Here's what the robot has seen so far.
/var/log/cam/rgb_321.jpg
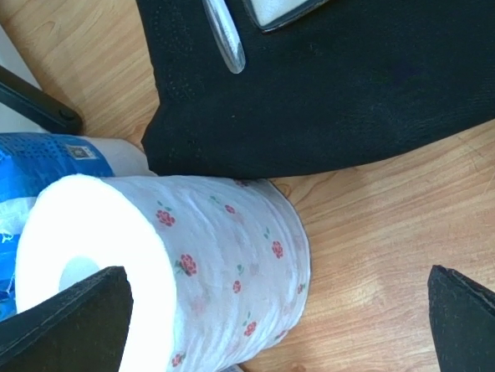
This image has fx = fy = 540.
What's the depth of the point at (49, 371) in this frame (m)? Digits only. 0.100
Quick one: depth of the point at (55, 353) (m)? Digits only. 0.103
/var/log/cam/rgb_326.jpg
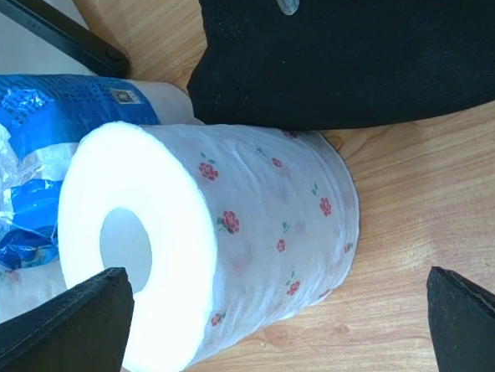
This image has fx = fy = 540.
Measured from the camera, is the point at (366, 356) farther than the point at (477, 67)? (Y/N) Y.
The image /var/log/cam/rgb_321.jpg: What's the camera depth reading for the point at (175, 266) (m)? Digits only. 0.215
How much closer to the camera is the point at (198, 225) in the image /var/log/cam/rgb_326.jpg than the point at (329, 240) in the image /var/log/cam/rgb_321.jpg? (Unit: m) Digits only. 0.091
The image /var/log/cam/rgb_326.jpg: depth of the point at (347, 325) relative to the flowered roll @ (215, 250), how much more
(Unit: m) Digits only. 0.097
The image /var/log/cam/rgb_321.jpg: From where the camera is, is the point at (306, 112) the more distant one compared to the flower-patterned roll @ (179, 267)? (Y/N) Y.
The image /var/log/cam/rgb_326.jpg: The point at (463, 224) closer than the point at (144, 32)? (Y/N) Y.
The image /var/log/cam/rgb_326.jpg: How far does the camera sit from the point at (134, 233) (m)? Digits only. 0.235
